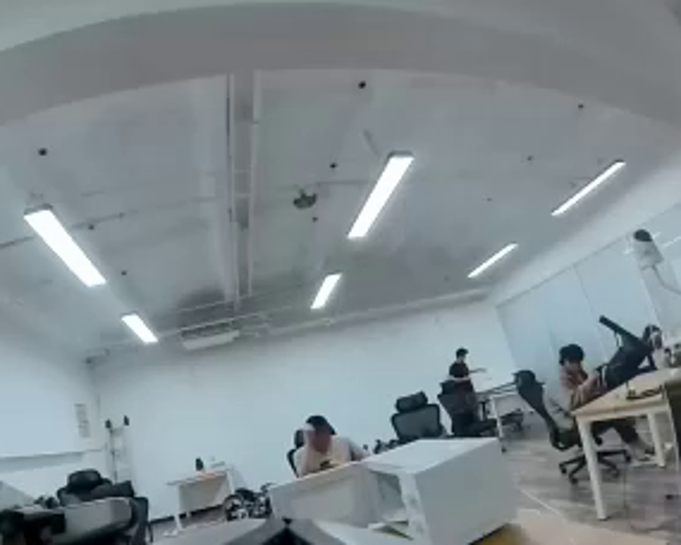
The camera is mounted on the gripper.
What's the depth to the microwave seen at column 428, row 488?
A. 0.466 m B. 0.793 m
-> B.
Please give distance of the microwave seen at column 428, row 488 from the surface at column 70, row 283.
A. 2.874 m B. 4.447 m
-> B.
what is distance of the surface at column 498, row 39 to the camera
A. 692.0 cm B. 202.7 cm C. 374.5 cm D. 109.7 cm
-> D.
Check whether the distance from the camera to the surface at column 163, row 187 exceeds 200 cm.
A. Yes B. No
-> A.
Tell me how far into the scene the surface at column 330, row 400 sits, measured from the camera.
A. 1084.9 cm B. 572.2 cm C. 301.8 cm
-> B.
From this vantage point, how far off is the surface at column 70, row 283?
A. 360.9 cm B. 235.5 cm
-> A.
